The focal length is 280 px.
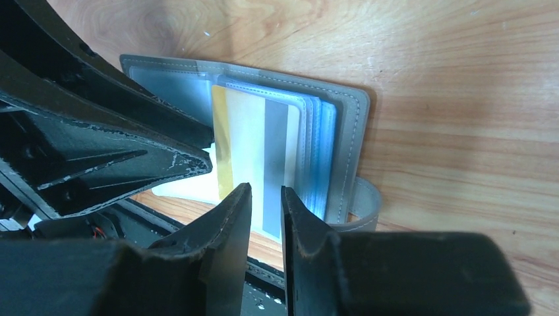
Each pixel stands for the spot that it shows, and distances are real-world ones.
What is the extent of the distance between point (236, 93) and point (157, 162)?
0.057 m

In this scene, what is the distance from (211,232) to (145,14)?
16.6 centimetres

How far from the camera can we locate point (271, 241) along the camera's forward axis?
19.6cm

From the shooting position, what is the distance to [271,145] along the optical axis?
0.471ft

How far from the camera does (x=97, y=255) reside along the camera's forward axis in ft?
0.108

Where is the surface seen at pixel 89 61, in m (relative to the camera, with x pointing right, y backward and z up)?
(-0.093, -0.139, 0.047)

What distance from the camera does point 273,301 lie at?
0.226 metres

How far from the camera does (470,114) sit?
9.9cm

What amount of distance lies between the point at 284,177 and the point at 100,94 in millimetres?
104

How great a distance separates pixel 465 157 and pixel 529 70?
0.034 m

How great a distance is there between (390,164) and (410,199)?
0.059ft

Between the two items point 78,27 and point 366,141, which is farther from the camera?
point 78,27

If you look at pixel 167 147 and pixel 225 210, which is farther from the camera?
pixel 167 147

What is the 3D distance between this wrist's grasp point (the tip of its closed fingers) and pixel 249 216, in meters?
0.016

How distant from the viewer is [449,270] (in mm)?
31

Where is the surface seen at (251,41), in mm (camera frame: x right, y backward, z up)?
(-13, -142, 58)

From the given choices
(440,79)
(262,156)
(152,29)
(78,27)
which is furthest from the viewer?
(78,27)

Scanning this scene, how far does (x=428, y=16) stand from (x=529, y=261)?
98 millimetres

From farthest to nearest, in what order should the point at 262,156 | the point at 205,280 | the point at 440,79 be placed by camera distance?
the point at 262,156, the point at 440,79, the point at 205,280

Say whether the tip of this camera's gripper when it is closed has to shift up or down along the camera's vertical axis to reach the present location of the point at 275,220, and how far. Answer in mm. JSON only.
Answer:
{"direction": "down", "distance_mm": 19}

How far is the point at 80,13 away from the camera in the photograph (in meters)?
0.232

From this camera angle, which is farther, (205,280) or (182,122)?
(182,122)

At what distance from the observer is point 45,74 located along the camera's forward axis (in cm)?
13.5

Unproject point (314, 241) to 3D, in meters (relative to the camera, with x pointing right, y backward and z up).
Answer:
(0.010, -0.076, -0.023)

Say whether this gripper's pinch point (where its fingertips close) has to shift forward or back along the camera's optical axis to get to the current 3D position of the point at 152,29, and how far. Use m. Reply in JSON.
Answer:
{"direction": "forward", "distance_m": 0.035}

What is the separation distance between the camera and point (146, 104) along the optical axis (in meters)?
0.153

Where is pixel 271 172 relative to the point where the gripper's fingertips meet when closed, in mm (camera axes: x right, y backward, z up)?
(3, -2, 9)
